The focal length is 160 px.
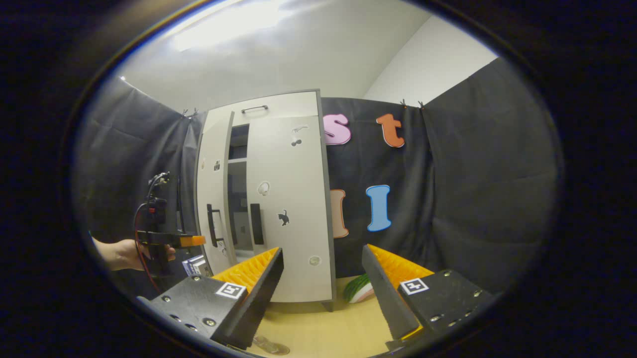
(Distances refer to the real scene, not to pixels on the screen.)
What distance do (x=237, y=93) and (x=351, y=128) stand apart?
2004mm

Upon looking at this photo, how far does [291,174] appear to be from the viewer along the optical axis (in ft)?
1.728

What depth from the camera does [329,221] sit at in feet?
1.668

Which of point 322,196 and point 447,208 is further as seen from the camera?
point 447,208

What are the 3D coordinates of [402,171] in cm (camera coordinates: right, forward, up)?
(53.4, 92.3, 8.4)

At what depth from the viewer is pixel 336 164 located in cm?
90.0

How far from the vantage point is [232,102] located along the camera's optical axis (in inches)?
22.29

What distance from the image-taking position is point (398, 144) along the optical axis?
935 millimetres

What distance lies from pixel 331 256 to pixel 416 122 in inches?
46.28

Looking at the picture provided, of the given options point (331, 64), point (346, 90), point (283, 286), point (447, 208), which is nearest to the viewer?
point (283, 286)

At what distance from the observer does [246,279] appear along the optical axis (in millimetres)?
84

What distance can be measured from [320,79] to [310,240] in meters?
2.272

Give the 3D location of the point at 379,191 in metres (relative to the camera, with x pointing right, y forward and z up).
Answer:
(0.361, 0.896, -0.060)

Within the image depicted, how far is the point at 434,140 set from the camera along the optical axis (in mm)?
904

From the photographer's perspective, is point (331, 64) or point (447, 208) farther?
point (331, 64)

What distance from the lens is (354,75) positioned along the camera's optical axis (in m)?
1.710

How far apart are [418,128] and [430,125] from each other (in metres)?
0.113

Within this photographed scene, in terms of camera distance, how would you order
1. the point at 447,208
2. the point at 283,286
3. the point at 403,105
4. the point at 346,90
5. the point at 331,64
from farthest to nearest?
the point at 346,90, the point at 331,64, the point at 403,105, the point at 447,208, the point at 283,286

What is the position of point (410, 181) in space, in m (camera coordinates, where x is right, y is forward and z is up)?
(0.587, 0.909, 0.008)

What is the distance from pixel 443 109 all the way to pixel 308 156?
107.5cm

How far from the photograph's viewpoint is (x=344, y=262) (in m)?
0.862

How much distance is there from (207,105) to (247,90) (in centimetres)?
79.6

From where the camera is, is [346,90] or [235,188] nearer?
[235,188]
